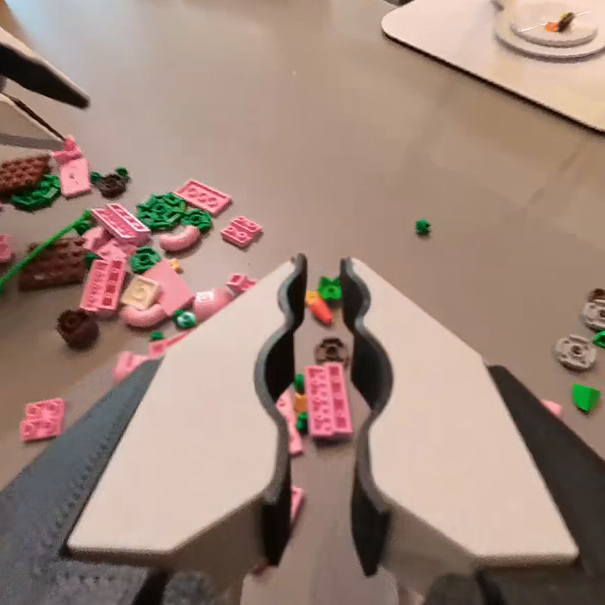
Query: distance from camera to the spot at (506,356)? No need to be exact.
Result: ~227 millimetres
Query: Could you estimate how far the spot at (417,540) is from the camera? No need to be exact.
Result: ~67 millimetres
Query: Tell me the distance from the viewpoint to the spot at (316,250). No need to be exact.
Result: ~276 millimetres
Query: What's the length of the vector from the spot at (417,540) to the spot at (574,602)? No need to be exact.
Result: ~19 millimetres
